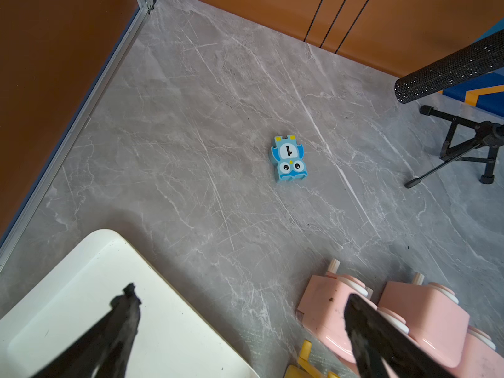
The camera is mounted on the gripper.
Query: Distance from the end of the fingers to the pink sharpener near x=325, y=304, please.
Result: Around 7.2in, I'd say.
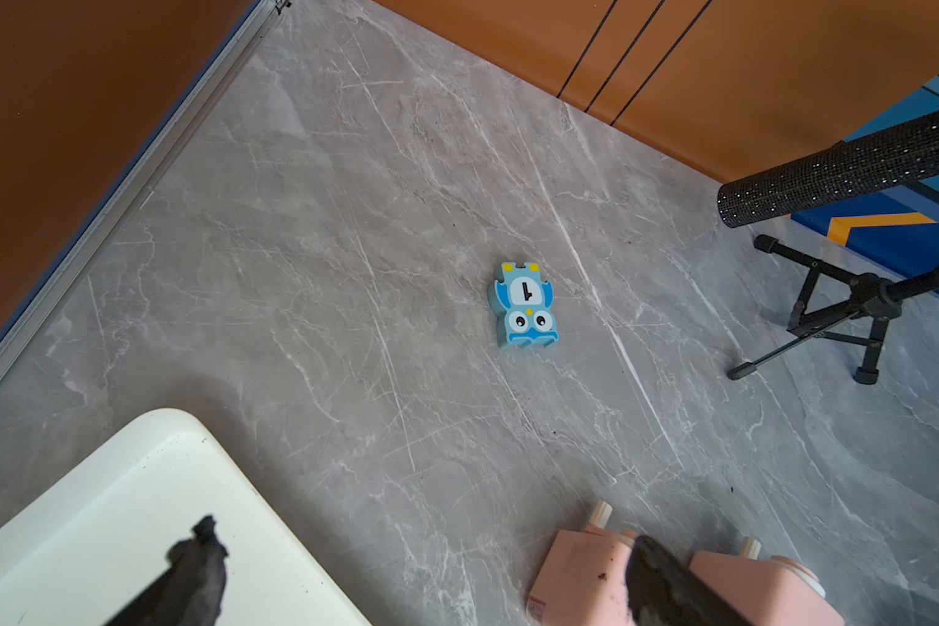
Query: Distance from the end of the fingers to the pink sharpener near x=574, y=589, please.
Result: Around 8.2in, I'd say.
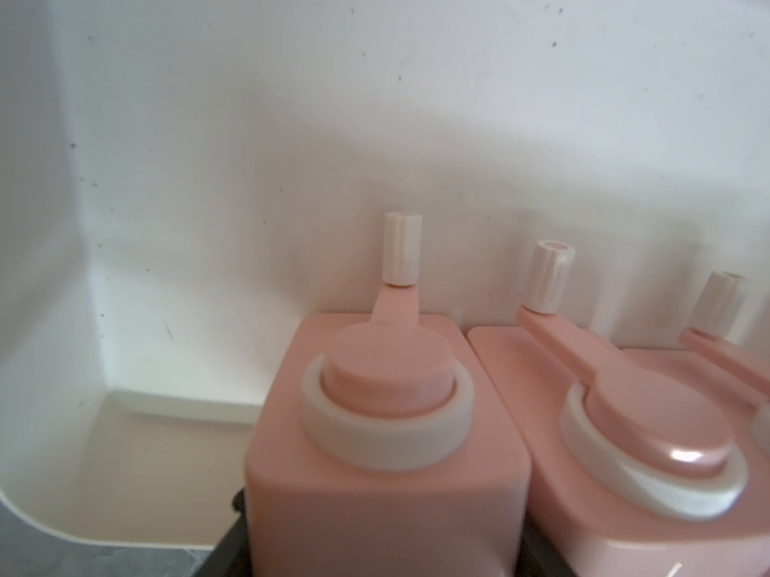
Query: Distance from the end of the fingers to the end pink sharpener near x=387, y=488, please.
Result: Around 1.5in, I'd say.
